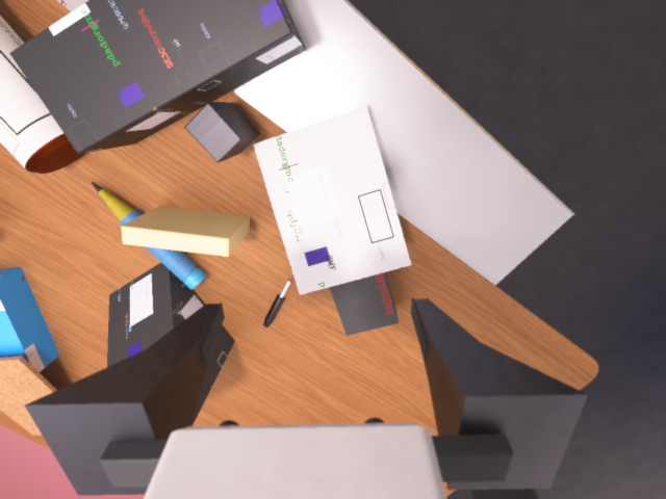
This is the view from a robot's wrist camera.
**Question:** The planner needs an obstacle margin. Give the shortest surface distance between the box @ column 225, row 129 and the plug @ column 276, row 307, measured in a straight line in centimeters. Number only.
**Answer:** 10.7

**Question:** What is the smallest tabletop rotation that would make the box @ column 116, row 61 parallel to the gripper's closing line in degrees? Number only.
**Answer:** 24

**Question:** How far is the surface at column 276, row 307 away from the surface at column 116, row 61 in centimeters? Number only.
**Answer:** 20.3

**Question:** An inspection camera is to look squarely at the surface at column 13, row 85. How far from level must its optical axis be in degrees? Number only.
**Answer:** 50

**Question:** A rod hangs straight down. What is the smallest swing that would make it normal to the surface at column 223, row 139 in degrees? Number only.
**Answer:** 0

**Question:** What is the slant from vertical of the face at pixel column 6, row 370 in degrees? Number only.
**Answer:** 72

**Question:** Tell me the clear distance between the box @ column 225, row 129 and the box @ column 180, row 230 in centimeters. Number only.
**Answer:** 4.8

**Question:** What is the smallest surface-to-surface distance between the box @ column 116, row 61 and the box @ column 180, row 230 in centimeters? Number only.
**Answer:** 4.9

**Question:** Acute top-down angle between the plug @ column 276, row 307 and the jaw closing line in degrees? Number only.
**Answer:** 61

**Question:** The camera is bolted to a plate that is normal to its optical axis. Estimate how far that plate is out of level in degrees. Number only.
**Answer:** 21

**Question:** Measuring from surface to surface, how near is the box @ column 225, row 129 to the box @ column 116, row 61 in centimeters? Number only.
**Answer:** 0.7

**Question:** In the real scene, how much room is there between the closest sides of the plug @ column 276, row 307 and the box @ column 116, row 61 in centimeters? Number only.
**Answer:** 14.6

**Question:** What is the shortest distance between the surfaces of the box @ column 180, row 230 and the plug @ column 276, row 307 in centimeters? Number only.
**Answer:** 5.0

